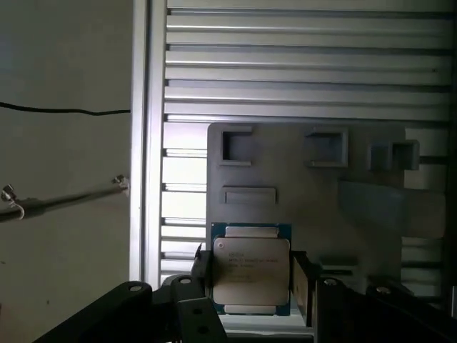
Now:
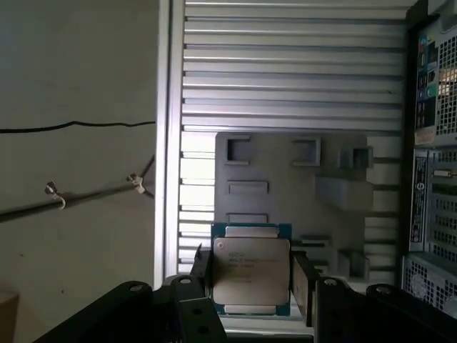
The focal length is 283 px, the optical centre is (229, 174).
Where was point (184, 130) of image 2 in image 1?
[167, 121]
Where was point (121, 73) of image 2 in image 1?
[111, 66]
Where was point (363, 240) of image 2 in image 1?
[400, 263]
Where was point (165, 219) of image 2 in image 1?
[143, 234]
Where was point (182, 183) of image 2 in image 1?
[165, 189]
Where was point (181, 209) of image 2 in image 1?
[164, 223]
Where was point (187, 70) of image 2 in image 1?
[171, 43]
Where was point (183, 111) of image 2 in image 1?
[166, 96]
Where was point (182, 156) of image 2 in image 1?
[165, 155]
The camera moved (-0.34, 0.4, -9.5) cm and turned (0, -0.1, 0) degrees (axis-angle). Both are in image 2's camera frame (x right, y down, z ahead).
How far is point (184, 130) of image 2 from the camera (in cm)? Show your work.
Same point in image 1: (167, 121)
Lens distortion: small
Without the rotation = (167, 121) rotated by (0, 0.1, 0) degrees = (168, 121)
Disparity in x = 168 - 184 = -16 px
Pixels from centre = 168 - 229 = -61 px
Depth = (focal length * move right - pixels from centre * move ahead) / disparity = (283 * (-0.34) - (-61) * (-9.5)) / (-16) = (-96.22 - 579.5) / (-16) = -675.72 / (-16) = 42.2 cm
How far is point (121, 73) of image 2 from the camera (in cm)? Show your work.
Same point in image 1: (111, 66)
Lens distortion: small
Without the rotation = (111, 66) rotated by (0, 0.1, 0) degrees = (112, 66)
Disparity in x = 112 - 121 = -9 px, too small to triangulate
Estimated depth ~ 124.8 cm
